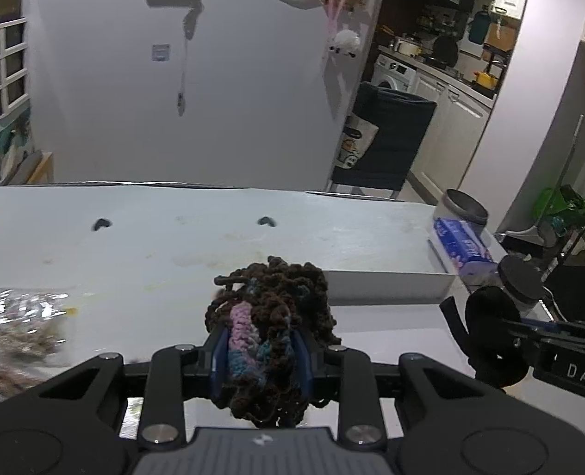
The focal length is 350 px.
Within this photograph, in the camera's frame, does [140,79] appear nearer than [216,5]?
No

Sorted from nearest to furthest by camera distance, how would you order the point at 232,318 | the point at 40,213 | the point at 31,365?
the point at 232,318, the point at 31,365, the point at 40,213

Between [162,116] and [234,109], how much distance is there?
0.248 metres

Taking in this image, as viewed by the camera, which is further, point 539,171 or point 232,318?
point 539,171

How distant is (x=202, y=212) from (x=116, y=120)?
2.497ft

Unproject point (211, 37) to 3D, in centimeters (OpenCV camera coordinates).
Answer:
(-24.0, -63.7, 93.5)

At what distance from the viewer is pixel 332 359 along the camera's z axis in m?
0.102

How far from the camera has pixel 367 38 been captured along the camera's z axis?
3.398 ft

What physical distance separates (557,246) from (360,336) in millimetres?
1760

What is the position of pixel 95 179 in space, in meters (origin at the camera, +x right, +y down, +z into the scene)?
(-0.733, -0.228, 1.133)

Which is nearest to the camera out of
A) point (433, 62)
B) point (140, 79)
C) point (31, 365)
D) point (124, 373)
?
point (124, 373)

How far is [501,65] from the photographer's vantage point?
1736 millimetres

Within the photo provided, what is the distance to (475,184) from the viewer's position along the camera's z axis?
1886mm

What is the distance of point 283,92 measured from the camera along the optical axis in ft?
3.640

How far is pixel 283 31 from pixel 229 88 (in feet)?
0.865

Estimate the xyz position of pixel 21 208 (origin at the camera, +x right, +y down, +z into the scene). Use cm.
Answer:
(-44.6, -5.5, 44.3)

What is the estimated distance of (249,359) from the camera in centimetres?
12.5

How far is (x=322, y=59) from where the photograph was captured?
1055 mm

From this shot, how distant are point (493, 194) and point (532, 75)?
29.06 inches

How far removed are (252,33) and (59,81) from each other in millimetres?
665

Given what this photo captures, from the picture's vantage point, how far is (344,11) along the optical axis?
0.940 m

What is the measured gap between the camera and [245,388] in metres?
0.119

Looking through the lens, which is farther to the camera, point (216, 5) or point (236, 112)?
point (236, 112)
